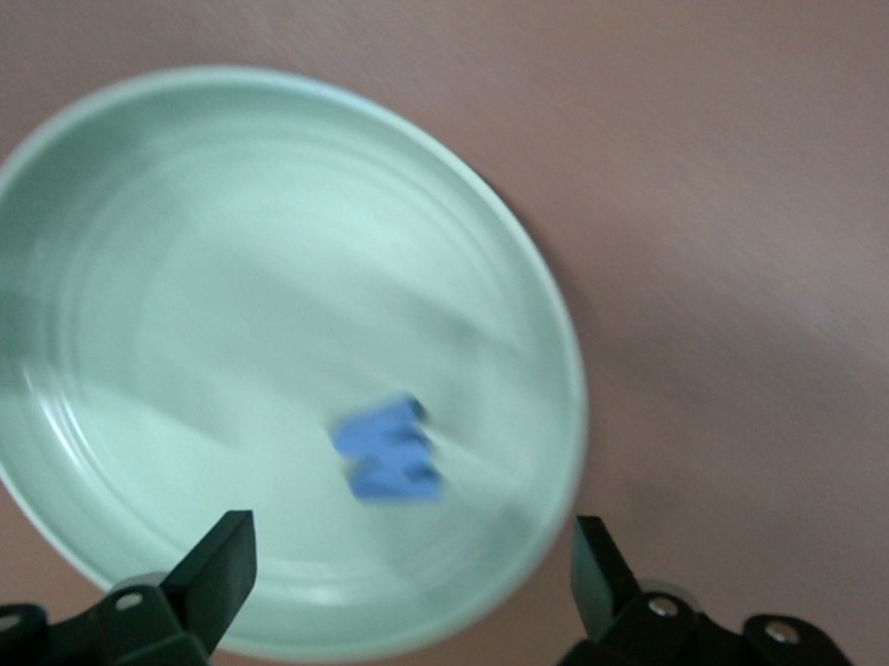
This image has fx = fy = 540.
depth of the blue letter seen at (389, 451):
7.4 inches
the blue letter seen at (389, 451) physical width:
1.3 inches
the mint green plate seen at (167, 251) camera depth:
7.0 inches
